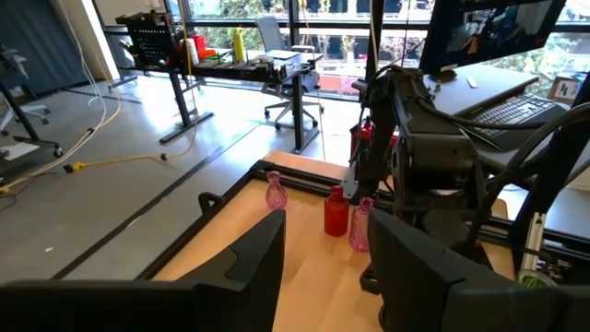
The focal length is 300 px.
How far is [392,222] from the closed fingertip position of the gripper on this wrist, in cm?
2.6

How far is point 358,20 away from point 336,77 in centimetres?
65.6

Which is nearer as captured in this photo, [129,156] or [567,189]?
[567,189]

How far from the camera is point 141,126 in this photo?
331.9 cm

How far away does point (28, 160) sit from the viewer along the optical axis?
2.72m

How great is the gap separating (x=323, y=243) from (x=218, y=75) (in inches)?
72.81

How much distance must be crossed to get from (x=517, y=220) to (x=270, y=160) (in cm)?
71.1

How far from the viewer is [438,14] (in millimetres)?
779

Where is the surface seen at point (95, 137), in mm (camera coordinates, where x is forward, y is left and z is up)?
(3160, 2161, 333)

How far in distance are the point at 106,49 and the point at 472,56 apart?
16.034 feet

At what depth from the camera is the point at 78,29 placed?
4.09 m

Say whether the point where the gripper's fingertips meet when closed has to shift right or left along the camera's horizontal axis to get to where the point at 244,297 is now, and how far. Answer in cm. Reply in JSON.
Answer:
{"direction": "left", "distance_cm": 2.0}

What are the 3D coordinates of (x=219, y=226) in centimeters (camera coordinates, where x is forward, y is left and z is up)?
(78.5, 20.5, -15.1)

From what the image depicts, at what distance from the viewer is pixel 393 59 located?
121.01 inches

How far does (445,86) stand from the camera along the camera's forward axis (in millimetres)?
1123

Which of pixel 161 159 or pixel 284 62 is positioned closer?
pixel 284 62

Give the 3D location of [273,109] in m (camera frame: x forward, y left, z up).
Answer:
(3.478, 0.284, 0.695)

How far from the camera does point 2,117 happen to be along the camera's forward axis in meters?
3.25

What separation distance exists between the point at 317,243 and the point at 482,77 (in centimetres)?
100.5

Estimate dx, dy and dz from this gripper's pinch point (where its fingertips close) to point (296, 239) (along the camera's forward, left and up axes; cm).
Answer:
(62.9, 1.3, -15.5)

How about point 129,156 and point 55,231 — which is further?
point 129,156

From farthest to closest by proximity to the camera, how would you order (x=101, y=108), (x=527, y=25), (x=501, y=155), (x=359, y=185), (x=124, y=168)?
(x=101, y=108) → (x=124, y=168) → (x=527, y=25) → (x=501, y=155) → (x=359, y=185)

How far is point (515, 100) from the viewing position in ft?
3.61

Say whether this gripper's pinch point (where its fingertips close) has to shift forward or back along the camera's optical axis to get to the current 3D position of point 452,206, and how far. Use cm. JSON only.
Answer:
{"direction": "forward", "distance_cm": 17.0}

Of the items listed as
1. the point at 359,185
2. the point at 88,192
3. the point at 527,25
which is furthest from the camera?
the point at 88,192

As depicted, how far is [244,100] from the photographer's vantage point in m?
3.83

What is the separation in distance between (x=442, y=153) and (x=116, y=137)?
352.9cm
